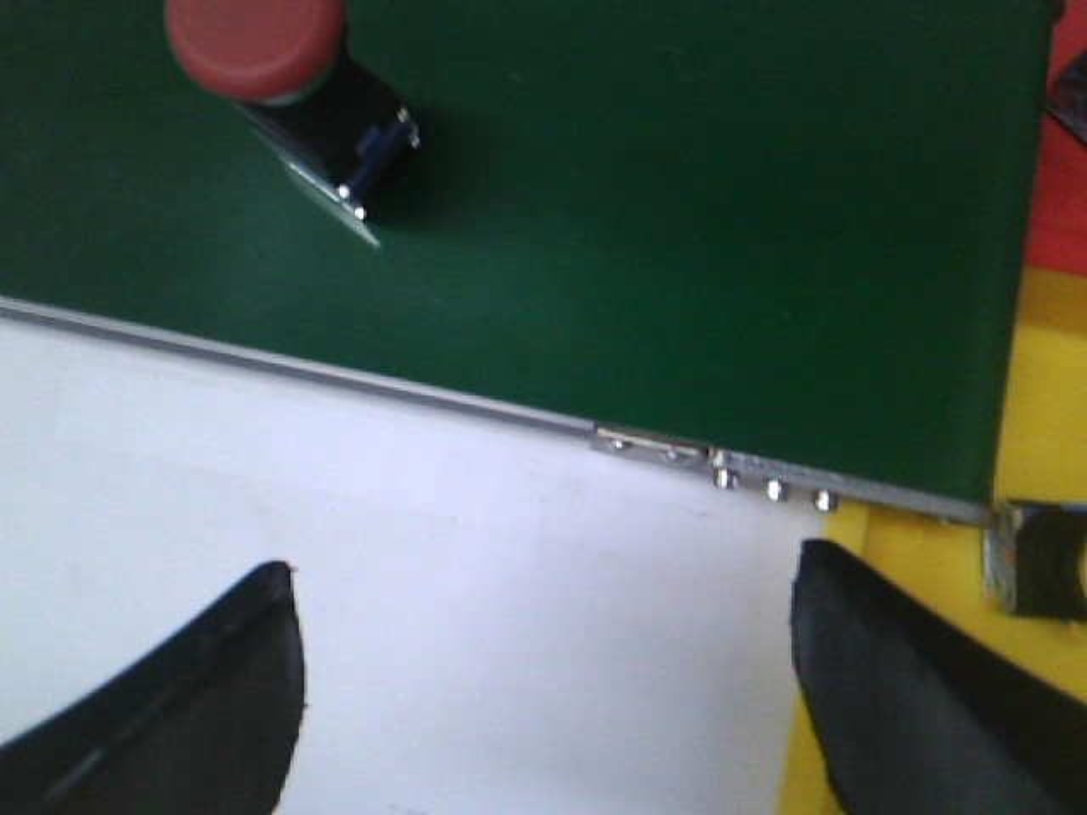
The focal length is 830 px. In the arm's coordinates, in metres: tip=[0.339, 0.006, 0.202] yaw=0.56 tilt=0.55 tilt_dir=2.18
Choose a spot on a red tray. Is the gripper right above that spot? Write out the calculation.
Red tray: pixel (1062, 230)
Where the gripper would land: (573, 576)
Offset right in the picture ≈ 0.183 m
Offset up in the picture ≈ 0.120 m
Picture right, in the arm's axes = (cos(yaw), sin(yaw)) = (cos(0.56), sin(0.56)) = (0.847, 0.531)
Picture up, in the arm's axes = (-sin(yaw), cos(yaw)) = (-0.531, 0.847)
Move = offset right × picture right + offset up × picture up = 0.183 × (0.847, 0.531) + 0.120 × (-0.531, 0.847) = (0.091, 0.199) m
Target = tip + move = (0.339, 0.006) + (0.091, 0.199) = (0.430, 0.205) m
Distance to move = √(0.091² + 0.199²) = 0.219 m
Lined up (within 0.02 m)? 0.219 ≥ 0.02, so no
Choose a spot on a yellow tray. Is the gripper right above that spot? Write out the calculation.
Yellow tray: pixel (1045, 410)
Where the gripper would land: (573, 576)
Offset right in the picture ≈ 0.169 m
Offset up in the picture ≈ 0.055 m
Picture right, in the arm's axes = (cos(yaw), sin(yaw)) = (cos(0.56), sin(0.56)) = (0.847, 0.531)
Picture up, in the arm's axes = (-sin(yaw), cos(yaw)) = (-0.531, 0.847)
Move = offset right × picture right + offset up × picture up = 0.169 × (0.847, 0.531) + 0.055 × (-0.531, 0.847) = (0.114, 0.136) m
Target = tip + move = (0.339, 0.006) + (0.114, 0.136) = (0.453, 0.142) m
Distance to move = √(0.114² + 0.136²) = 0.177 m
Lined up (within 0.02 m)? 0.177 ≥ 0.02, so no
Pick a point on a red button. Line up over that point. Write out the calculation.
Red button: pixel (281, 77)
Where the gripper would land: (573, 576)
Offset right in the picture ≈ -0.056 m
Offset up in the picture ≈ 0.108 m
Picture right, in the arm's axes = (cos(yaw), sin(yaw)) = (cos(0.56), sin(0.56)) = (0.847, 0.531)
Picture up, in the arm's axes = (-sin(yaw), cos(yaw)) = (-0.531, 0.847)
Move = offset right × picture right + offset up × picture up = -0.056 × (0.847, 0.531) + 0.108 × (-0.531, 0.847) = (-0.105, 0.062) m
Target = tip + move = (0.339, 0.006) + (-0.105, 0.062) = (0.234, 0.068) m
Distance to move = √((-0.105)² + 0.062²) = 0.122 m
Already lined up (within 0.02 m)? 0.122 ≥ 0.02, so no
